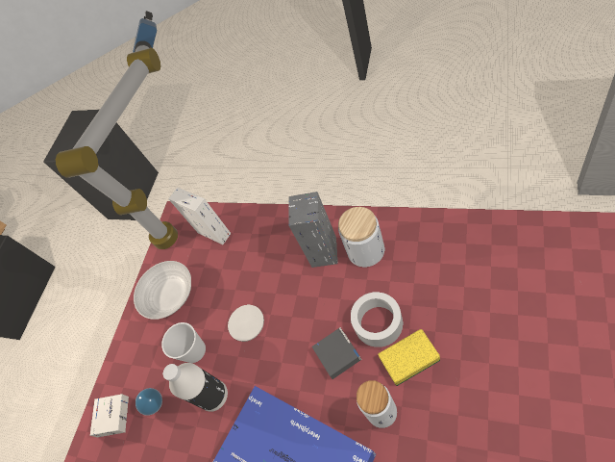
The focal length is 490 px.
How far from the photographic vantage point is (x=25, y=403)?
2001 millimetres

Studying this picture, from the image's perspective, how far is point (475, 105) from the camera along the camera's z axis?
2.194m

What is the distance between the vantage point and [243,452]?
94.1cm

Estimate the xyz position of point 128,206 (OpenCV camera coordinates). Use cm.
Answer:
(-42.9, -5.9, 116.2)

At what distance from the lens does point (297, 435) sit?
93.2 cm

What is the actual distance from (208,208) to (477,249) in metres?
0.634

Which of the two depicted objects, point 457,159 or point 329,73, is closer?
point 457,159

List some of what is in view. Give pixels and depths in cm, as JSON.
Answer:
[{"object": "jar", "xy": [361, 236], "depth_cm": 102.6}, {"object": "box", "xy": [110, 416], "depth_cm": 107.8}, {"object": "cup", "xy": [182, 343], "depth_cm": 113.6}, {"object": "sponge", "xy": [408, 357], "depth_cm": 97.5}]

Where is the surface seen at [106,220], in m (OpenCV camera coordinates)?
(-1.003, -0.050, 2.419)

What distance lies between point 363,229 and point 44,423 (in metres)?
1.660

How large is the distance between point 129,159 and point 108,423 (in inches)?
58.26

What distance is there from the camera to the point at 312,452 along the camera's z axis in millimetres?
909

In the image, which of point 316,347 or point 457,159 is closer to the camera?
point 316,347

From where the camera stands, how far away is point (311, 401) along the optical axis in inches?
39.73

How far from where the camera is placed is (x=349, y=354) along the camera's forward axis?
1012 mm

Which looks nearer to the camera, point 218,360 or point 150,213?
point 218,360

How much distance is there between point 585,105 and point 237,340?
5.899 feet

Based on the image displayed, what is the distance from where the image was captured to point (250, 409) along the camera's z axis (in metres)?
0.981
